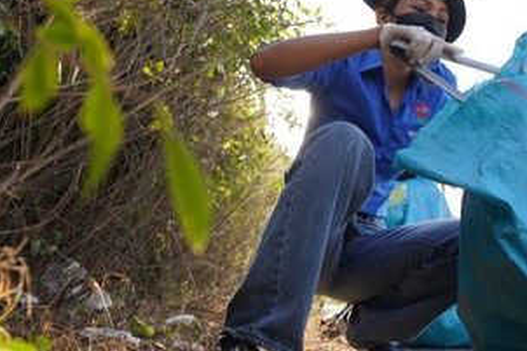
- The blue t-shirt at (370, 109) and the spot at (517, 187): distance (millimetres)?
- 688 mm
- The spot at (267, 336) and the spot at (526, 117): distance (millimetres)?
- 711 mm
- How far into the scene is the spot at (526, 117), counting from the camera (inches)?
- 79.2 in
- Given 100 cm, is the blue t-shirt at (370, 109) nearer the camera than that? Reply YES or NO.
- NO
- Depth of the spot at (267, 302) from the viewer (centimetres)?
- 204.9 cm
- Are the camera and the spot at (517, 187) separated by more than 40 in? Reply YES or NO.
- YES
